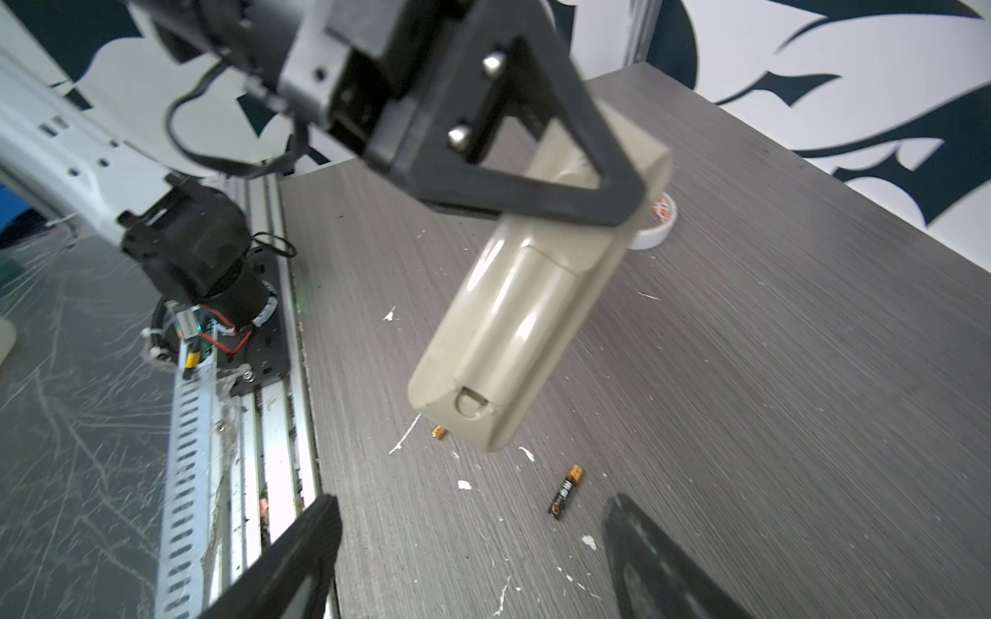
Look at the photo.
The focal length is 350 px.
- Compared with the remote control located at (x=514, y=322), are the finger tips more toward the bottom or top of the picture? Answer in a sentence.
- The finger tips are closer to the bottom edge than the remote control located at (x=514, y=322).
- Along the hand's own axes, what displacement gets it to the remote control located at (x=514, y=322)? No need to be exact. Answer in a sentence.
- It's 1 inch to the right, 1 inch up and 2 inches forward.
